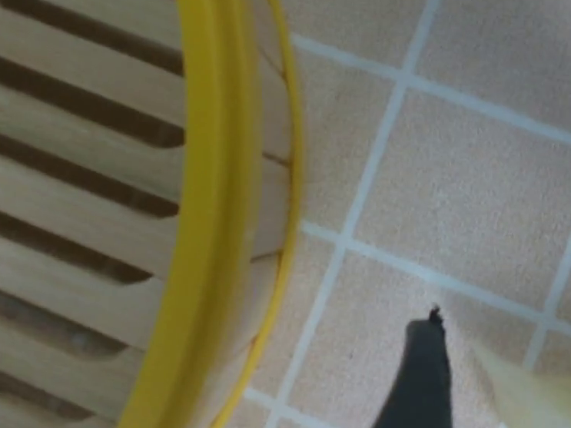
- 3D dist the spot at pixel (403,166) to the spot at pixel (413,350): 7.5 centimetres
- the spot at pixel (314,130) camera depth: 17.6 centimetres
- line length the spot at pixel (415,79) to the spot at pixel (342,194): 3.4 centimetres
- distance camera to the spot at pixel (403,166): 17.3 centimetres
- the spot at pixel (563,18) / the spot at pixel (371,60) distance: 4.9 centimetres
- nearest to cam (the spot at pixel (371,60)|the spot at pixel (413,350)): the spot at pixel (413,350)
- camera range to the spot at pixel (342,194): 17.4 centimetres
- the spot at pixel (563,18) depth from viewpoint: 16.9 centimetres
